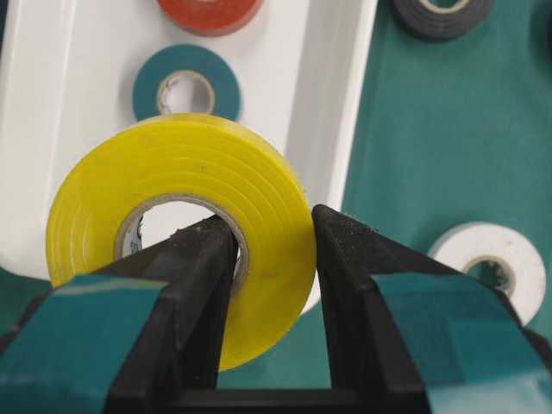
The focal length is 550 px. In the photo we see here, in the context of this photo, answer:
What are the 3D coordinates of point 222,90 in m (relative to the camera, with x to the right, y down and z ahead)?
(-0.035, -0.076, 0.359)

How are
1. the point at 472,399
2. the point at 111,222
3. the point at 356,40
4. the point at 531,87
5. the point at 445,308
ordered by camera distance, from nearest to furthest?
the point at 472,399
the point at 445,308
the point at 111,222
the point at 356,40
the point at 531,87

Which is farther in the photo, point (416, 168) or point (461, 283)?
point (416, 168)

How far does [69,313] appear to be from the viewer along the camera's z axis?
0.316ft

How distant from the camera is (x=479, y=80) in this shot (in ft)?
1.237

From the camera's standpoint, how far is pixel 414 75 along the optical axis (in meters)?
0.378

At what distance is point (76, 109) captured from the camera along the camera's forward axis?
1.256ft

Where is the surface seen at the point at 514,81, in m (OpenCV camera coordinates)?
(0.163, -0.085, 0.376)

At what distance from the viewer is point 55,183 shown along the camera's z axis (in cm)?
38.7

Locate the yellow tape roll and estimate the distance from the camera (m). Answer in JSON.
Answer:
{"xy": [185, 212], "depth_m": 0.387}

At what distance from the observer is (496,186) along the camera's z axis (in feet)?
1.249

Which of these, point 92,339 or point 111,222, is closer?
point 92,339

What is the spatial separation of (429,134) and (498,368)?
0.313m

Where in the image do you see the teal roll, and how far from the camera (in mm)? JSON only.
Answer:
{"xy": [185, 82], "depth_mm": 369}

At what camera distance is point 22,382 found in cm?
8.3

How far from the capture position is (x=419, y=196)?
38.3cm

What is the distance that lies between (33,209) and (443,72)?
298mm

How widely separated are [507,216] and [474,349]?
322mm
